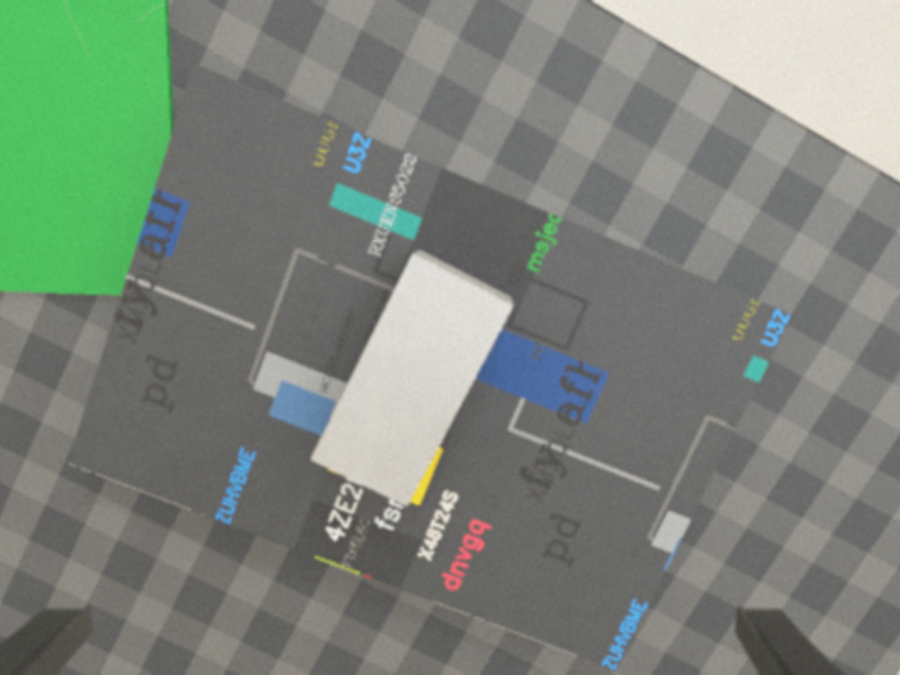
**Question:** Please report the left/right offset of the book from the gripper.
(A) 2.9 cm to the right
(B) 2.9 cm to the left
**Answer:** (A)

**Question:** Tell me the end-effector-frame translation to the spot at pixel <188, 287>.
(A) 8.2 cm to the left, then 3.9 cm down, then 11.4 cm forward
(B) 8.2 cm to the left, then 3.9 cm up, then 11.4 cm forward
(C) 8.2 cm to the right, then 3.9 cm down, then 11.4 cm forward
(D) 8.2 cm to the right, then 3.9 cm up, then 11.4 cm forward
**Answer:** (B)

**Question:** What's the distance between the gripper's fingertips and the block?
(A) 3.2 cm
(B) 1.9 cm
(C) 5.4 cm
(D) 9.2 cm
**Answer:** (D)

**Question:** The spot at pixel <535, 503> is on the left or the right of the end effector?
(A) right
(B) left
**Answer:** (A)

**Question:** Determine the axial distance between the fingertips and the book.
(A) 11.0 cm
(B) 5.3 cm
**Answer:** (A)

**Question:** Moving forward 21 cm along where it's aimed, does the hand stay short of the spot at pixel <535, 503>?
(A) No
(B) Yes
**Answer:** (A)

